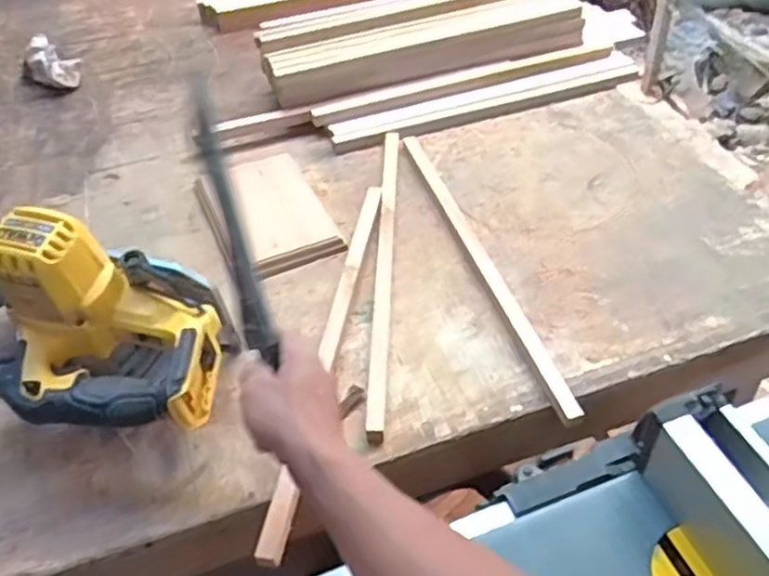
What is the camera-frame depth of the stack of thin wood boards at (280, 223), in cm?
89.6
